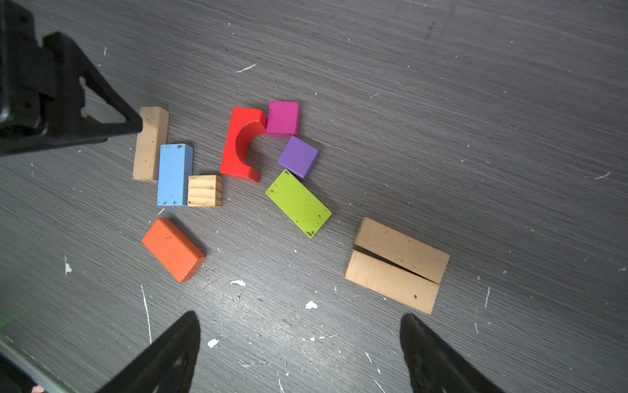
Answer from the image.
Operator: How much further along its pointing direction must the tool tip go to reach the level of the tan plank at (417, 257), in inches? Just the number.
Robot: 3.3
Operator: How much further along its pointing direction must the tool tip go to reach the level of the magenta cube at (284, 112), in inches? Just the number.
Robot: 6.5
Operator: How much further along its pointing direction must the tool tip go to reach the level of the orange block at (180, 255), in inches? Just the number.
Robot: 4.3
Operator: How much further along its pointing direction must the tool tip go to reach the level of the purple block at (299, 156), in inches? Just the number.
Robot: 5.6
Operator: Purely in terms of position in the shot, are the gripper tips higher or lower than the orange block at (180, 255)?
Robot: lower
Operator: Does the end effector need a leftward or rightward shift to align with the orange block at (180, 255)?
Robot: left
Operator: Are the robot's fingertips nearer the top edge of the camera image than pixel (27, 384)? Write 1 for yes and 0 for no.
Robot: 1
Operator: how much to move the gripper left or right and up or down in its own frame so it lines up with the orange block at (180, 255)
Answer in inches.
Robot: left: 4.6 and down: 2.3
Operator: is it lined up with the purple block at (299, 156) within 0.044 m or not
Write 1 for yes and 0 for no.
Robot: 1
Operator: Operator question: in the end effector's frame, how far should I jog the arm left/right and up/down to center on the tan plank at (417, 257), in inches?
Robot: right: 4.0 and down: 1.5
